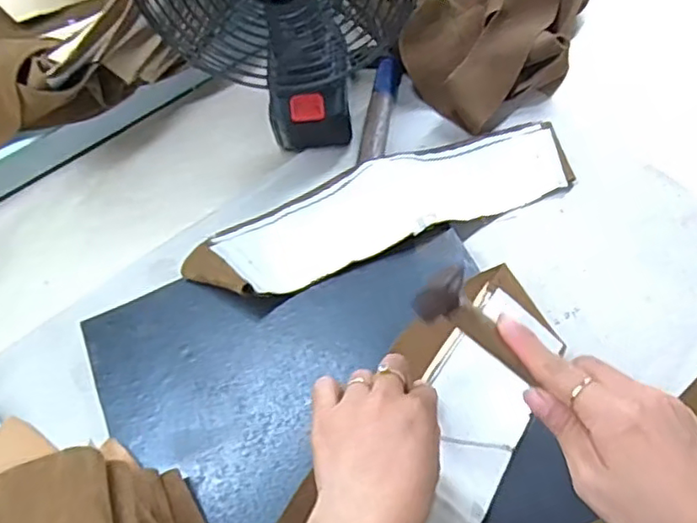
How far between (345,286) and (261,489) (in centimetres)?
16.6

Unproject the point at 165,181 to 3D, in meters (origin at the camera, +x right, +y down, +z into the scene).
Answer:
(-0.179, -0.079, 0.626)

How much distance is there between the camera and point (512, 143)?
570 mm

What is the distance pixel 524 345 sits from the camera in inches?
13.30

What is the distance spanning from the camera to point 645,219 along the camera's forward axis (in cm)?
52.2

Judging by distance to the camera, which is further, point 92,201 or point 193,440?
point 92,201

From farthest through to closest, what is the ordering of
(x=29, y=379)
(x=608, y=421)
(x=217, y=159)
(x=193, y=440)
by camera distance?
(x=217, y=159) > (x=29, y=379) > (x=193, y=440) > (x=608, y=421)

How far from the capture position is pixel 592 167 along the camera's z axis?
1.836 feet

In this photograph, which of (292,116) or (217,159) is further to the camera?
(217,159)

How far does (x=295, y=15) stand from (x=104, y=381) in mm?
333

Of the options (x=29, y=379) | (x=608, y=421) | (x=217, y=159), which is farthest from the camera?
(x=217, y=159)

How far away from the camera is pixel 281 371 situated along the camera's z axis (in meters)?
0.47

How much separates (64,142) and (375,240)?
0.33 m

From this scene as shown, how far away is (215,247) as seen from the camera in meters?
0.51

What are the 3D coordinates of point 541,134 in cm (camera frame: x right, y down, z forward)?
(18.0, -11.8, 57.0)

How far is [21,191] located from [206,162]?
0.18m

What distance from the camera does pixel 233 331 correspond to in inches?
19.60

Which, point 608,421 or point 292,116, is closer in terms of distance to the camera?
point 608,421

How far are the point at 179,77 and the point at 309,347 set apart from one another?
0.33 meters

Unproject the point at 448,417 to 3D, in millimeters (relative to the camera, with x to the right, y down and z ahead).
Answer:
(71, 110, 435)

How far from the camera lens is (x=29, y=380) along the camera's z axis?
51.1 centimetres

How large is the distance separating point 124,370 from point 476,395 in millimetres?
267

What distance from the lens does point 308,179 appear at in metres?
0.59
